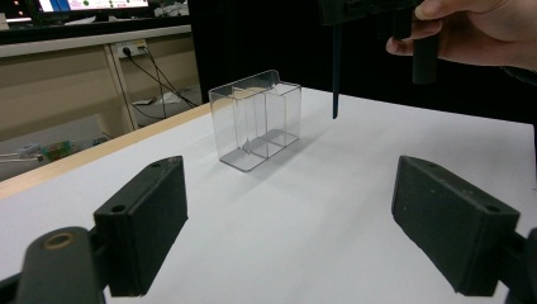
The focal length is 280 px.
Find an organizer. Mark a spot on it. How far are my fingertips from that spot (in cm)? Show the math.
Where the fingertips would meet: pixel (291, 170), depth ≈ 11.4 cm
Organizer: pixel (253, 103), depth ≈ 33.2 cm
Forward = object depth − fingertip depth = 33.2 − 11.4 = 21.8 cm
Right of the fingertips ≈ -2.7 cm
Down from the fingertips ≈ -6.6 cm
Distance = √(forward² + right² + down²) = √(21.8² + (-2.7)² + (-6.6)²) = 22.9 cm
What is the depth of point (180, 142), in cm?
44.9
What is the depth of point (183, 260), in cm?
24.9
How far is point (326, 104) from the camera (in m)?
0.587
